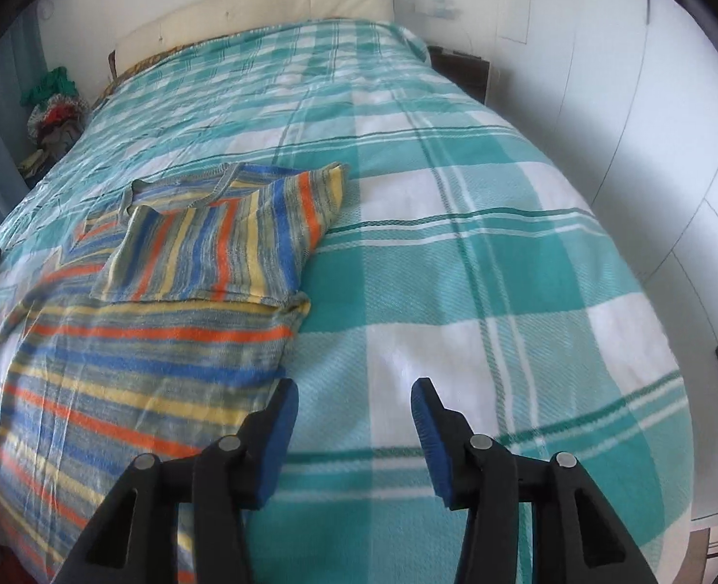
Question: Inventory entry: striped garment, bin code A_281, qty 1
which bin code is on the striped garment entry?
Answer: The bin code is A_281.

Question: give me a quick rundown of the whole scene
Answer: A multicolored striped garment is lying partly folded on a bed with a green and white plaid cover. Two dark gripper fingers show at the bottom of the frame. There's a pile of clothes or fabric off to the left and pale panels along the right.

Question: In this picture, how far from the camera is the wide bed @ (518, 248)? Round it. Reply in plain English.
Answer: The depth is 8 inches.

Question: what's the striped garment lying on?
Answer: A bed with a plaid cover

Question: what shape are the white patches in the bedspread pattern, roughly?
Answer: Roughly rectangular

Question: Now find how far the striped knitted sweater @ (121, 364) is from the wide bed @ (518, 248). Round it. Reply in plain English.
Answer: Close to 13 inches.

